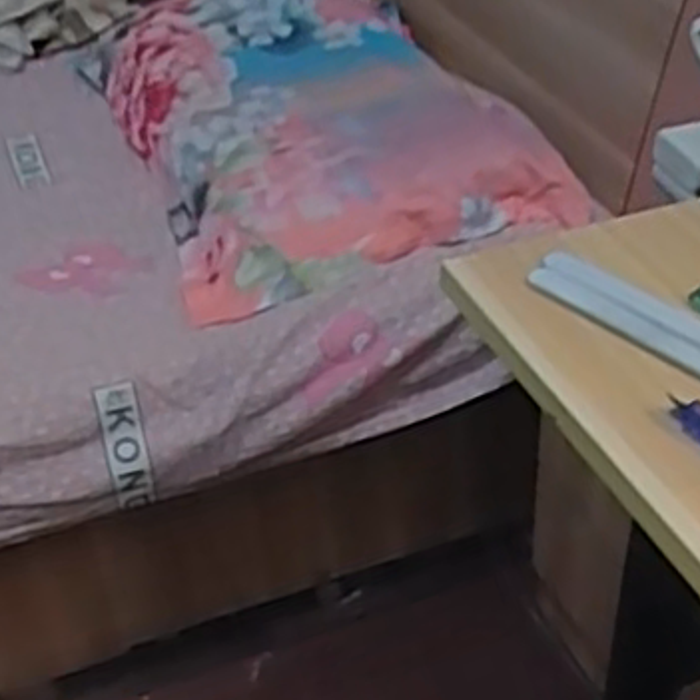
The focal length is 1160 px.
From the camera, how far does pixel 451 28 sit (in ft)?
5.145

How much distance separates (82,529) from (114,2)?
35.95 inches

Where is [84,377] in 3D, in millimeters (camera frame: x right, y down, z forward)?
(-233, 29, 1077)

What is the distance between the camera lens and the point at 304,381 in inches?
45.02

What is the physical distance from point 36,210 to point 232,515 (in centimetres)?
43.9

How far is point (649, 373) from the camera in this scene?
0.571 m

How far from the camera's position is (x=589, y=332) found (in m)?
0.606

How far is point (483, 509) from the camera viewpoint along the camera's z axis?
1340mm

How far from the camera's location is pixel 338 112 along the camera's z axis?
135.0 centimetres

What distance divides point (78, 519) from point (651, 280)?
0.659 m

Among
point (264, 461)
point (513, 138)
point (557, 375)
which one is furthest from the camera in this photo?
point (513, 138)

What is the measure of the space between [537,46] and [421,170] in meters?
0.289

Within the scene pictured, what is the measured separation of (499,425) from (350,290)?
213mm

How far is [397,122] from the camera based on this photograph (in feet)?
4.354

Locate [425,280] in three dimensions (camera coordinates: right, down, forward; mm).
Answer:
(77, -66, 1162)

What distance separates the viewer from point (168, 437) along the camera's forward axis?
110.9 cm

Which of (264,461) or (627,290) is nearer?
(627,290)

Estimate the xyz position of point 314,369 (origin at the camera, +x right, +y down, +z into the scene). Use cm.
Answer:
(-3.3, 2.2, 114.5)

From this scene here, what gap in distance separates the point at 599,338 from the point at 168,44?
100.9 centimetres

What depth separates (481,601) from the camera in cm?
139.8

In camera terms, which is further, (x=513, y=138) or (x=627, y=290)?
(x=513, y=138)

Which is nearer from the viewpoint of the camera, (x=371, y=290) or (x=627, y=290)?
(x=627, y=290)

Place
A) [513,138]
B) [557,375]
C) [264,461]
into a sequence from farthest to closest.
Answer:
[513,138], [264,461], [557,375]
